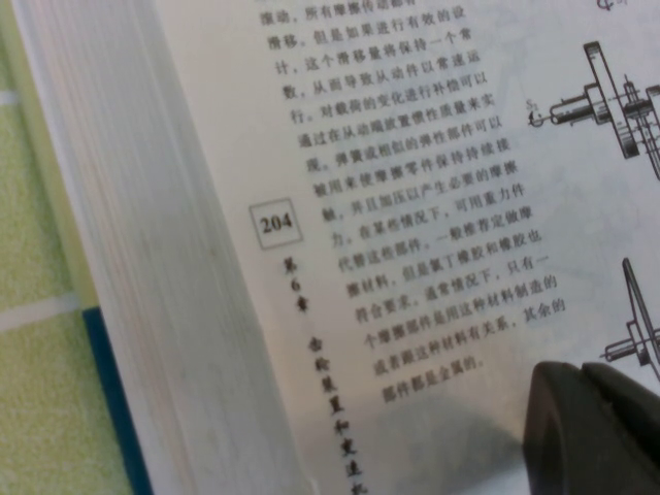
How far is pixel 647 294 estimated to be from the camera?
0.430 ft

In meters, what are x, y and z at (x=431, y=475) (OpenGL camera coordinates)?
(0.019, -0.040, -0.115)

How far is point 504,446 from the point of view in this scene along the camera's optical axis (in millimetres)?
119

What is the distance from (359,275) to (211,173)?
33mm

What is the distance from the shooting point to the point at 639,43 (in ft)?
0.46

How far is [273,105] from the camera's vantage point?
0.12 m

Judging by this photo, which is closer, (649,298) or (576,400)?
(576,400)

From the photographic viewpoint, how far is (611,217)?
0.435 ft

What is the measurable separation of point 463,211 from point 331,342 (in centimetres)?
3.8

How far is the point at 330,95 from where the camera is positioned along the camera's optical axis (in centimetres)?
12.2

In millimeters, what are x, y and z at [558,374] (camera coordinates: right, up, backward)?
(39, -20, -105)

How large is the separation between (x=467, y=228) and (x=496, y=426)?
0.04 m

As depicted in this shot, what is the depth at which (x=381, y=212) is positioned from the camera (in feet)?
0.40

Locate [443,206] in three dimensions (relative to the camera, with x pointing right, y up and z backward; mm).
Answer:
(24, 10, -125)

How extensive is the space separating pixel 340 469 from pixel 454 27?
0.302 feet

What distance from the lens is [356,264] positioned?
118 millimetres

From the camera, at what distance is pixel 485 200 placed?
0.417 feet

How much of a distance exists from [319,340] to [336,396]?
11mm

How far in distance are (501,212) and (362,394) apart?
0.154 feet
